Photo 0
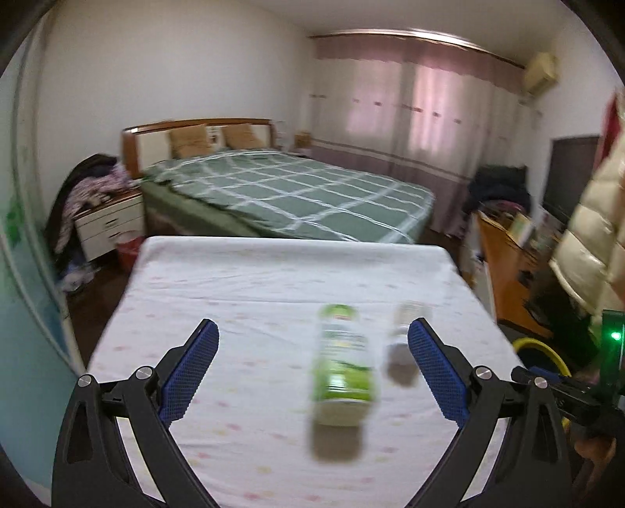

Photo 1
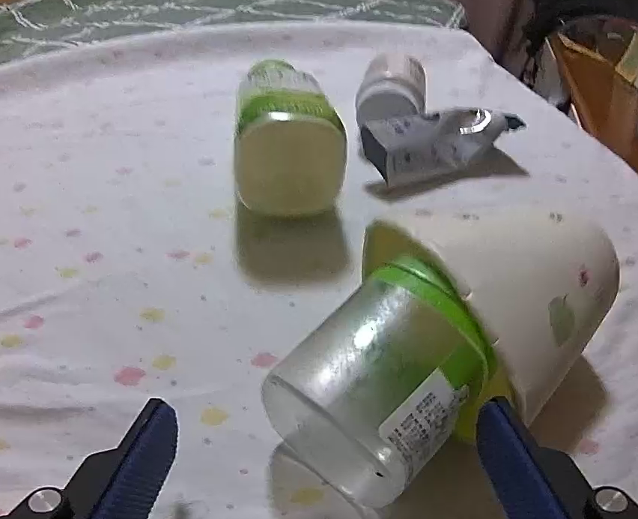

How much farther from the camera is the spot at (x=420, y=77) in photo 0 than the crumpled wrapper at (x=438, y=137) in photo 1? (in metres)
1.86m
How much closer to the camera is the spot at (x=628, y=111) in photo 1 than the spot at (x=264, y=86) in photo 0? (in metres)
1.39m
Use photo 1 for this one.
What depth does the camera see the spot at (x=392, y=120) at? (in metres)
roughly 0.26m
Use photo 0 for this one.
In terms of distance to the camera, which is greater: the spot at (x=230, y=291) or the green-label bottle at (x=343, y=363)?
the spot at (x=230, y=291)
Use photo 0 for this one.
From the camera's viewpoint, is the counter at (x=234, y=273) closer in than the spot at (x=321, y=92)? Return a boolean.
true
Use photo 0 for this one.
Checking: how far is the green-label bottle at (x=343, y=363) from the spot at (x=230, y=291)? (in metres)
roughly 0.21m
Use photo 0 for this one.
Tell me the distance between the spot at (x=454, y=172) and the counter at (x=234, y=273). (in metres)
roughly 2.93m
